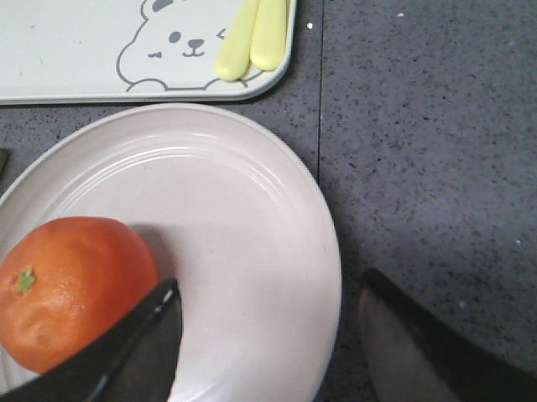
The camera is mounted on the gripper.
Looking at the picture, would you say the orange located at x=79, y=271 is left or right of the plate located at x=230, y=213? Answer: left
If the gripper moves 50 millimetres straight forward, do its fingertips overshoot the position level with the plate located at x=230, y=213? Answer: no
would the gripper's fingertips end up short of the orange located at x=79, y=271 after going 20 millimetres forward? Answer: yes
